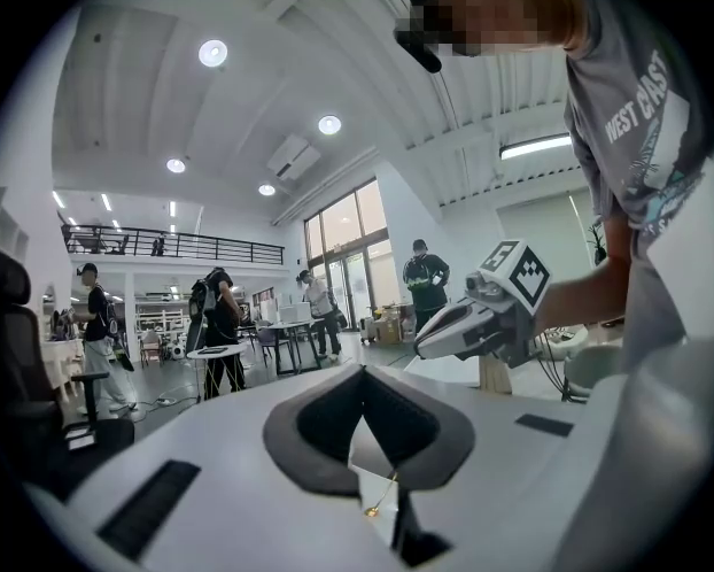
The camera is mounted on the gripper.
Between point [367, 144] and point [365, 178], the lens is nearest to point [367, 144].
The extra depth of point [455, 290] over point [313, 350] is 0.86 meters.
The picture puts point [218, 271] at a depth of 1.62 meters.
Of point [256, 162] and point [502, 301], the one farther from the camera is point [256, 162].
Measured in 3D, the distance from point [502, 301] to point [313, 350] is 2.47 meters.
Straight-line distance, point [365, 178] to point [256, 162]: 3.37 meters.
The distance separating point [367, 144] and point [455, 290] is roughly 4.13 meters.
